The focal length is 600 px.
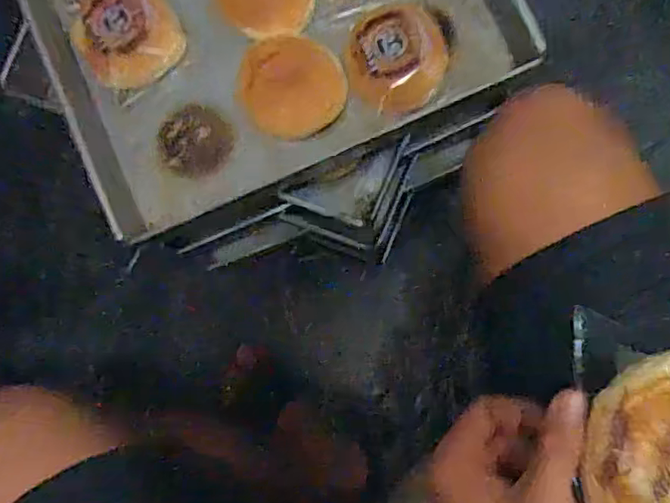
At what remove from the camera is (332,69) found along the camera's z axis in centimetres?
56.5

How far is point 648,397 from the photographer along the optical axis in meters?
0.271

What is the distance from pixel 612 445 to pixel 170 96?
498 millimetres

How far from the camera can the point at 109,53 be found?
588mm

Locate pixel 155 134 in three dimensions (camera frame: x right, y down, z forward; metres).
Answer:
(-0.172, -0.113, 0.592)

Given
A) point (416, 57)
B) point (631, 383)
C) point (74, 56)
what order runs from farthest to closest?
point (74, 56)
point (416, 57)
point (631, 383)

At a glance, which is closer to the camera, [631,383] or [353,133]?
[631,383]

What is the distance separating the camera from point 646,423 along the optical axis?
0.270 m

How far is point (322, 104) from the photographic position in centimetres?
56.5

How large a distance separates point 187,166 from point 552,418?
42.7 centimetres

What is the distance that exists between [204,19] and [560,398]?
0.498 meters

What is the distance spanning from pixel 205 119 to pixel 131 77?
7.7 centimetres

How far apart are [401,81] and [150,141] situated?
0.811 ft

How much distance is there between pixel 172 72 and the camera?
600mm

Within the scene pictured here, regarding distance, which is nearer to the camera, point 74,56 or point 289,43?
point 289,43

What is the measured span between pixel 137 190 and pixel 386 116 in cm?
24.8

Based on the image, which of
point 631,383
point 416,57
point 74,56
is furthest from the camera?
point 74,56

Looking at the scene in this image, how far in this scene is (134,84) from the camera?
0.589 meters

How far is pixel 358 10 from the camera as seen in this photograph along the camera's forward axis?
23.04 inches

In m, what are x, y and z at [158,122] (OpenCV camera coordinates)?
(-0.170, -0.124, 0.594)

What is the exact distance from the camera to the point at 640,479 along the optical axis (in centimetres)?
27.0

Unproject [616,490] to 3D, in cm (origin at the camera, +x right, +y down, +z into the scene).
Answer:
(13.5, 11.4, 27.7)
